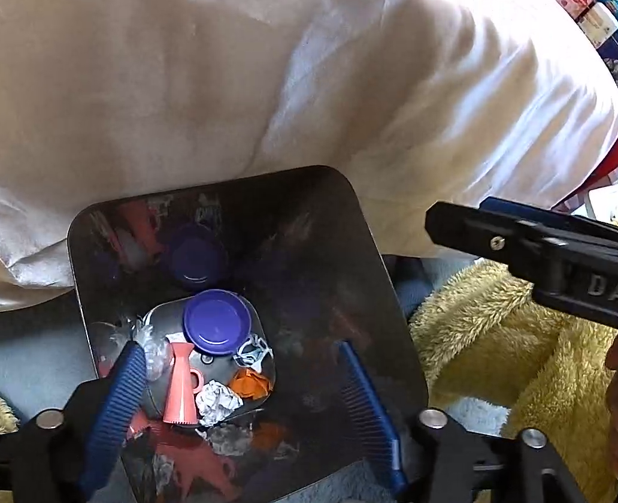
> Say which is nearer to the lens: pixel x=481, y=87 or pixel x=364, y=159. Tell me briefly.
The nearer to the camera, of pixel x=481, y=87 and pixel x=364, y=159, is pixel x=481, y=87.
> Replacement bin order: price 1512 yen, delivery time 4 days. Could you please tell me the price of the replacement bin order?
The price of the replacement bin order is 1512 yen.
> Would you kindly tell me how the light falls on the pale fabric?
The light is uneven, with bright highlights towards the right and softer shadows in the folds.
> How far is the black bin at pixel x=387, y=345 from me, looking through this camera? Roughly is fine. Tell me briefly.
The depth of the black bin at pixel x=387, y=345 is 10 in.
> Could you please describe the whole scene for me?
A dark, glossy bin holding a few small items, including a purple round object, a coral-red object with a handle and some crumpled pieces, is seen from above. Pale, shiny fabric hangs behind it, and a fluffy yellowish textile lies to the right. Black gripper parts with blue ridged pads reach in from the bottom, and another dark arm-like part enters from the right.
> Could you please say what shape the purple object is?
The purple object is round.
